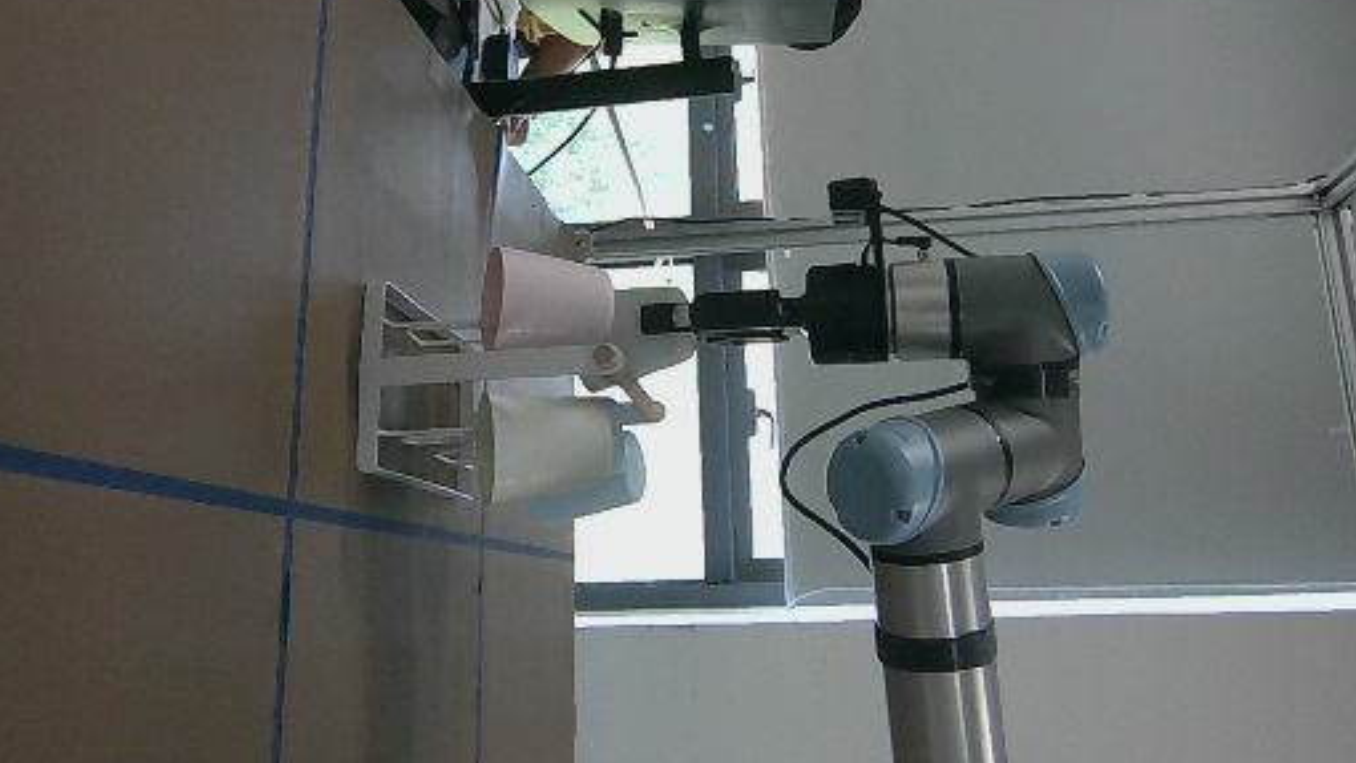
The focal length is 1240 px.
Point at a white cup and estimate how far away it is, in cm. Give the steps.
Location: (541, 299)
Edge pixels: (482, 297), (612, 297)
Apparent size = 612 - 482 = 130 px
Physical size: about 9.1 cm
Distance from the camera = focal length * physical size / apparent size = 1240 * 9.1 / 130 = 86.8 cm
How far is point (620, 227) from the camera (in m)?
1.565
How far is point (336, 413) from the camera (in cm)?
79.2
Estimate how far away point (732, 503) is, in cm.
280.9
